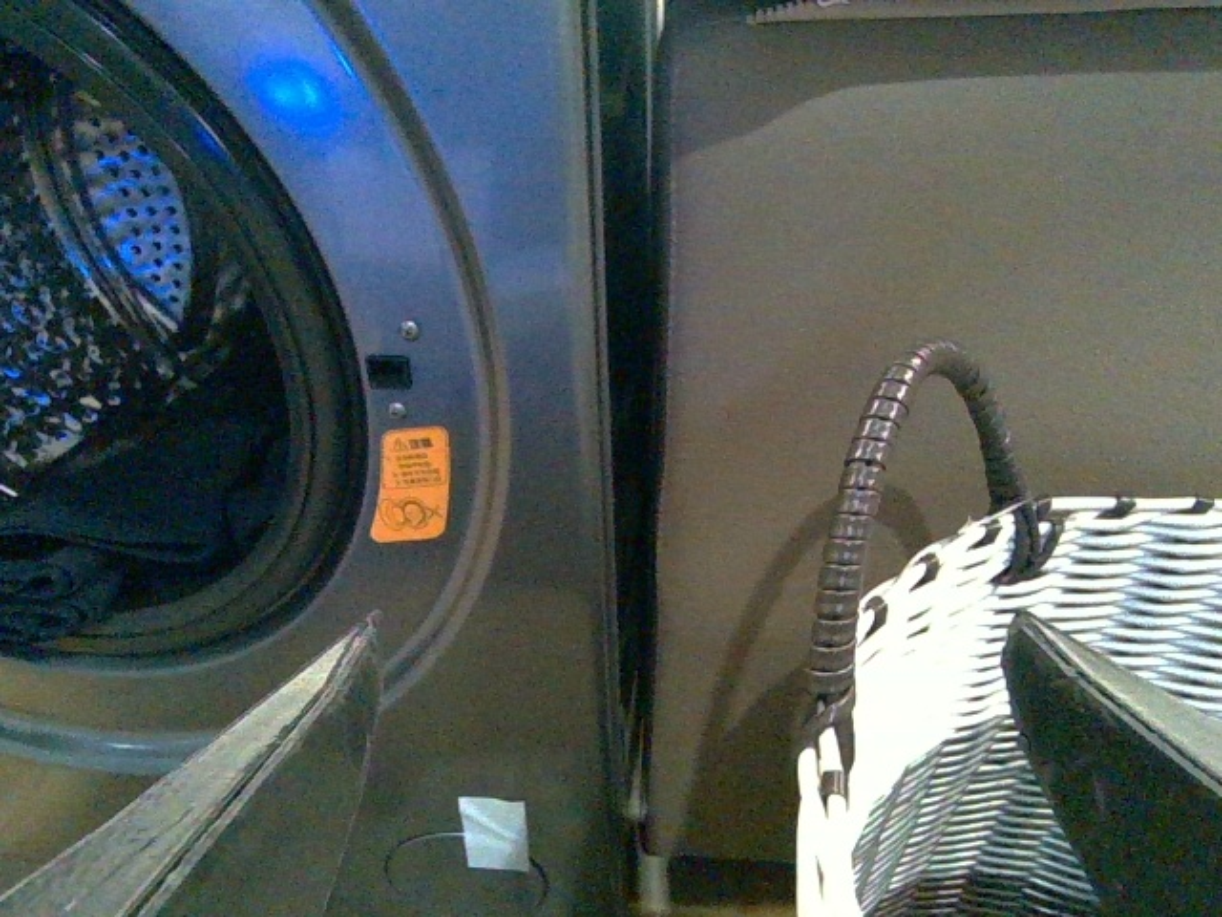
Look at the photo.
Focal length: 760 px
**The basket at pixel x=923, y=816 sits toward which compass direction, west or east, if this photo was taken with the camera level and looking south?**
West.

**To centre the dark handle by extending the frame, which side should I extend, right or left?**
Right.

